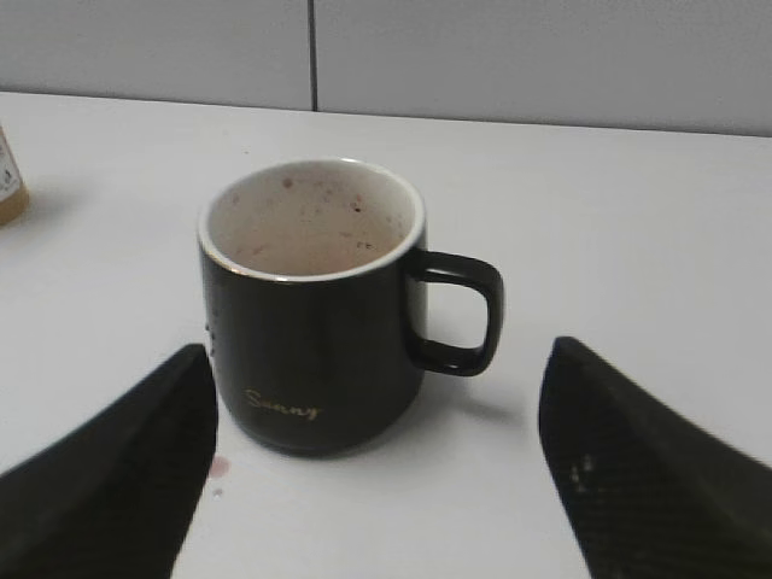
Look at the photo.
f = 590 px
The off-center distance of the mug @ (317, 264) from the gripper centerline is 2.7 cm left.
In the pointing direction, the distance still to close between the jaws and the mug is 14.5 cm.
